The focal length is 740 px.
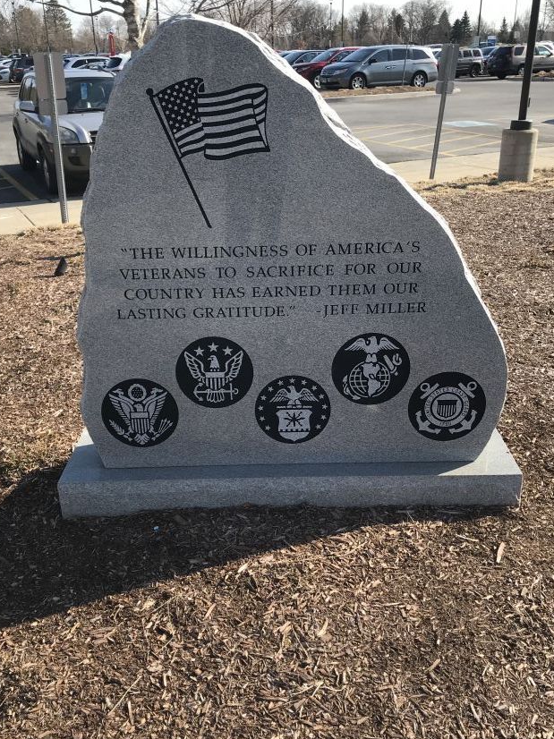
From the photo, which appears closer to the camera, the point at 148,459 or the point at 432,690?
the point at 432,690

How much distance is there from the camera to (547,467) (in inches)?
170

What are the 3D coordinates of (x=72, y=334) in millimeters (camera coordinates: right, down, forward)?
(-1770, -304, 6364)

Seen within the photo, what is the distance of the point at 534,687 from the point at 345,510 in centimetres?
132

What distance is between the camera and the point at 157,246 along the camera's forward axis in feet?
11.7

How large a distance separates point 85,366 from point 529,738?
2.60 metres

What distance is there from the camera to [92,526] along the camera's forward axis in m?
3.82

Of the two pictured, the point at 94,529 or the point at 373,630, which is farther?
the point at 94,529

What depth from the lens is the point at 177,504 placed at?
3913mm

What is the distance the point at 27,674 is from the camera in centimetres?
297

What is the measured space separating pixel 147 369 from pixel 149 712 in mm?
1657

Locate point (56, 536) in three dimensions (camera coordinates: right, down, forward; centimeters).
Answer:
(-113, 86, 376)

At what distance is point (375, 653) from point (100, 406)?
72.0 inches

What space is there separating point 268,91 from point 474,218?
7.17 meters

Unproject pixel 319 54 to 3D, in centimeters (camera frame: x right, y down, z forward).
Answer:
(212, -1559, 3699)

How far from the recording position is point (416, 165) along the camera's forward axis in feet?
48.7

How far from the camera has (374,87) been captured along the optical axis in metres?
34.1

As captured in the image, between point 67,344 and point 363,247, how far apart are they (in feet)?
11.2

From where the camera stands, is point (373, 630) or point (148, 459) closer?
point (373, 630)

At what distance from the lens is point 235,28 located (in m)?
3.28

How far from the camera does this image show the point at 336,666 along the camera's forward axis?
298 centimetres
